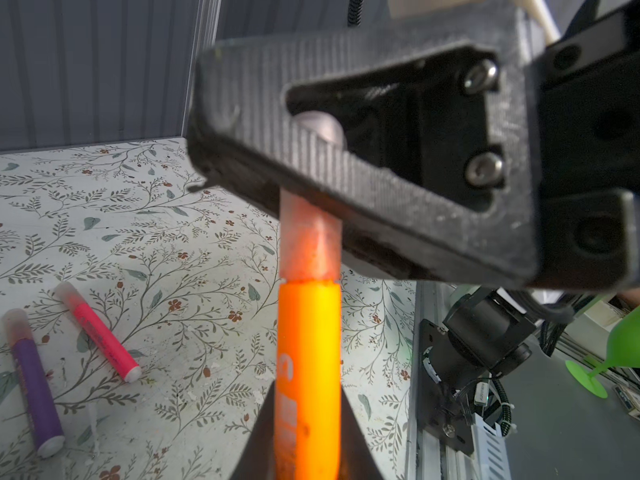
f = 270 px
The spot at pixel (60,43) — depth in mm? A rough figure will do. 435 mm
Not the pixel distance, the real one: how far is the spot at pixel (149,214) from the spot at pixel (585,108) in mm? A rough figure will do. 502 mm
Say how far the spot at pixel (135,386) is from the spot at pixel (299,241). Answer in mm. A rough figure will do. 281 mm
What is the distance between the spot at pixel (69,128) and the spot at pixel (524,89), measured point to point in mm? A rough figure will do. 718 mm
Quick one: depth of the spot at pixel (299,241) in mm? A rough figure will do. 62 mm
